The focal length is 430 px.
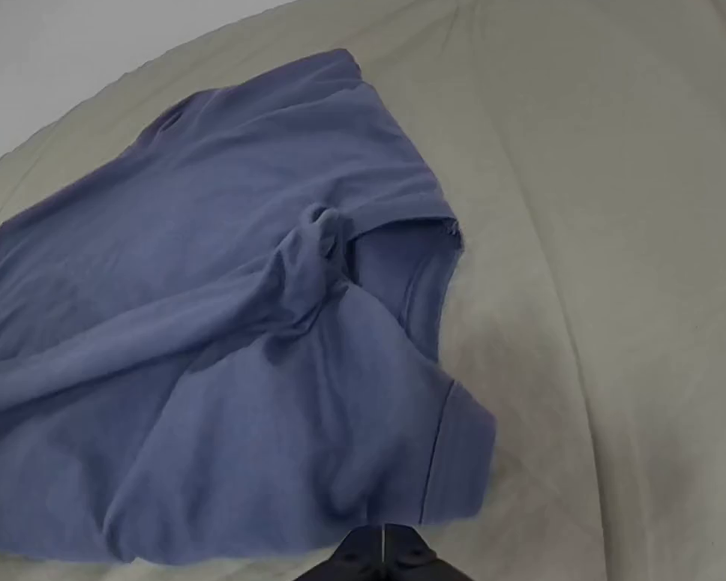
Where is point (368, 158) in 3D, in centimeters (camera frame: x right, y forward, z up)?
(0.3, 24.6, 7.8)

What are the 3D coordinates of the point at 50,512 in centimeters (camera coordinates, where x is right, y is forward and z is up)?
(-16.7, 16.3, -10.9)

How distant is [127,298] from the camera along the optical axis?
23.3cm

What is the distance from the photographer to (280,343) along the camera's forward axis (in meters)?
0.181

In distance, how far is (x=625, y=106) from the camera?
9.12 inches

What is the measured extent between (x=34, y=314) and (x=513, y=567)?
347 millimetres

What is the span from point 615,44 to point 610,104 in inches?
4.62

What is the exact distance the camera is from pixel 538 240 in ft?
0.605

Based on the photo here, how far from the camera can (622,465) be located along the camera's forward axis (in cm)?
11.8

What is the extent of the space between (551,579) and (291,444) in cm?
10.3

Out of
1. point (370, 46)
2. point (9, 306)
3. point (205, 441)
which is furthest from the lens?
point (370, 46)

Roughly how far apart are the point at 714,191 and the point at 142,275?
33.3 cm

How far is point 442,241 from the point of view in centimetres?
19.7

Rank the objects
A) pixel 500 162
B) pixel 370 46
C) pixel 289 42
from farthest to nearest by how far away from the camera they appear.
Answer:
pixel 289 42
pixel 370 46
pixel 500 162

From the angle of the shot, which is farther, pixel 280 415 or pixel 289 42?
pixel 289 42

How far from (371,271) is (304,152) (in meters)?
0.115

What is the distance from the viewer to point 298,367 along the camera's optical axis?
0.171 m

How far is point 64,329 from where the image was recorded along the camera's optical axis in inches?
9.43

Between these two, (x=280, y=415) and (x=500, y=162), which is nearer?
(x=280, y=415)

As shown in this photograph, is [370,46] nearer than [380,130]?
No

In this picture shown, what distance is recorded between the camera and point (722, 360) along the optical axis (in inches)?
5.00

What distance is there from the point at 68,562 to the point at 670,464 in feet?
0.892

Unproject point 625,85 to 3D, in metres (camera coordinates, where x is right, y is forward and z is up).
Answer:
(0.184, 0.248, 0.155)
